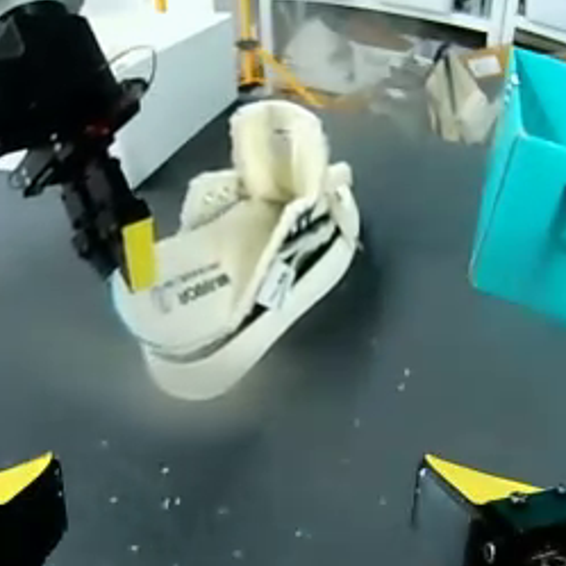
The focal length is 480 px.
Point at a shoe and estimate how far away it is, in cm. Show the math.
Position in the image: (244, 237)
Edge pixels: (182, 211), (311, 306)
Size in the image = sqrt((311 - 182)**2 + (306 - 211)**2) = 160 px
Actual size ~ 12.3 cm
Depth = focal length * actual size / size in the image = 480 * 12.3 / 160 = 36.9 cm
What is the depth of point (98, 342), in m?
0.381
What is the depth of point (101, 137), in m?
0.260
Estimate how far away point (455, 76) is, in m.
1.607
